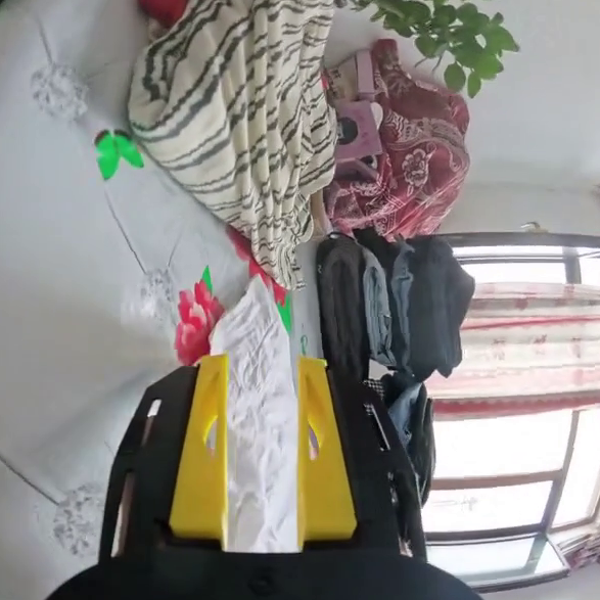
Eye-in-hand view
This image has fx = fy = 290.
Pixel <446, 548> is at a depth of 161.5 centimetres.
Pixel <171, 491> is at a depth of 5.6 centimetres.
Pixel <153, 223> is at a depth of 14.9 centimetres.
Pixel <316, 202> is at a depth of 60.8 centimetres.
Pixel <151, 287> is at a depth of 14.2 centimetres.
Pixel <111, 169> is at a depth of 11.7 centimetres.
